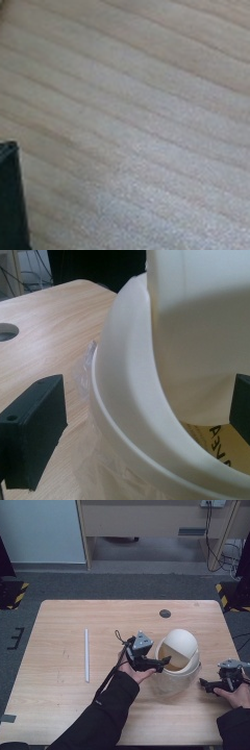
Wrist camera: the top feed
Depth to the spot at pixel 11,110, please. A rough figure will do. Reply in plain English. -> The depth of the spot at pixel 11,110 is 12 centimetres.
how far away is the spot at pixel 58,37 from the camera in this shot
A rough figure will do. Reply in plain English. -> From the lens, the spot at pixel 58,37 is about 13 centimetres away.
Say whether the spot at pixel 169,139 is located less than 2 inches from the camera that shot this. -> No
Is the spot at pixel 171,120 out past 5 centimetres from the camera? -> Yes
